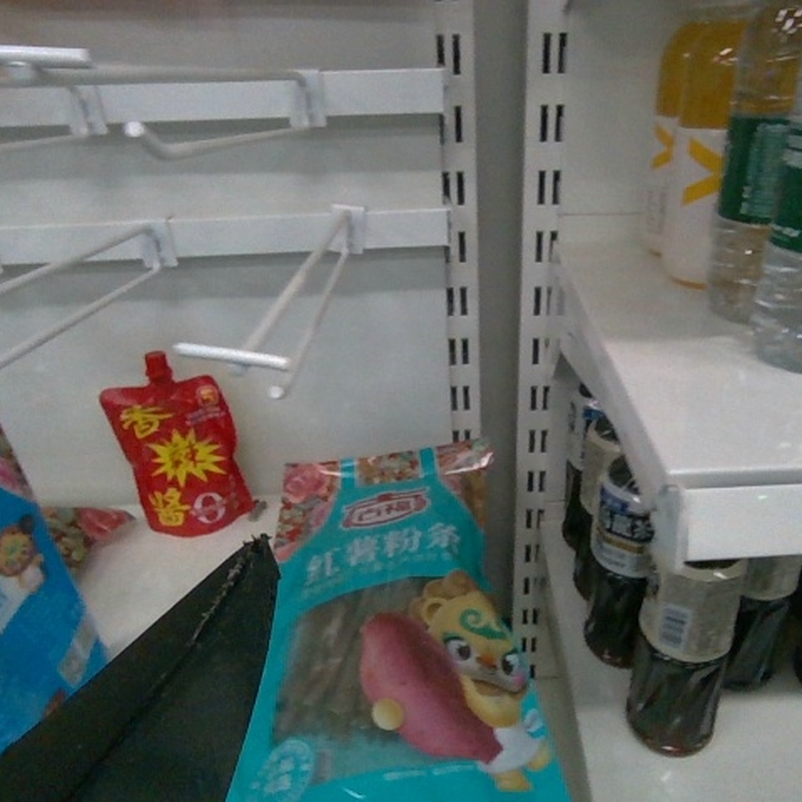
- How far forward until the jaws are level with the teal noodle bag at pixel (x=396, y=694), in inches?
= 7.4
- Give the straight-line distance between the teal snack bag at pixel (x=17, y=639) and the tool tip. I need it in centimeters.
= 41.7
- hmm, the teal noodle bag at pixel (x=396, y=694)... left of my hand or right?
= left
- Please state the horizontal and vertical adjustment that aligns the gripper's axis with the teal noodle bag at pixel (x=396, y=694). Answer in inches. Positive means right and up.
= [-2.4, -11.0]
